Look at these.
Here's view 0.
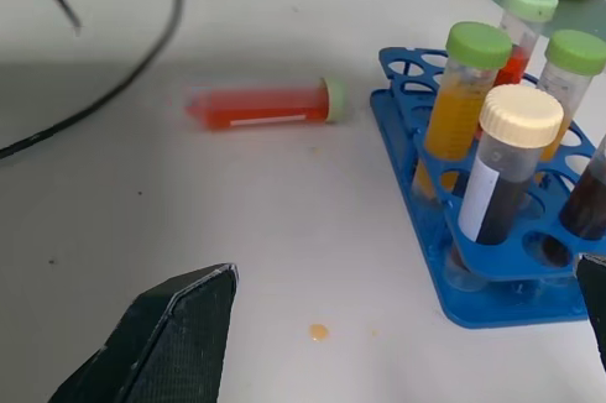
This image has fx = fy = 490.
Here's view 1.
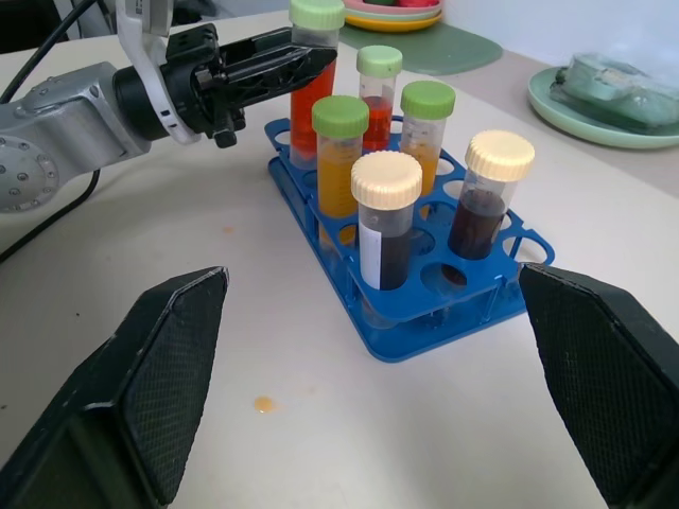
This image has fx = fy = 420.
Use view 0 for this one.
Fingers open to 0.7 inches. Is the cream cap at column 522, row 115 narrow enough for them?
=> No
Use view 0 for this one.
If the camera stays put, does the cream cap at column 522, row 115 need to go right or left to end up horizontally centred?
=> Left
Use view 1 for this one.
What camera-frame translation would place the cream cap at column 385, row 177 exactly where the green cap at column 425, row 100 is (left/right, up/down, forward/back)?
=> Right 1.3 inches, up 2.3 inches and forward 2.5 inches
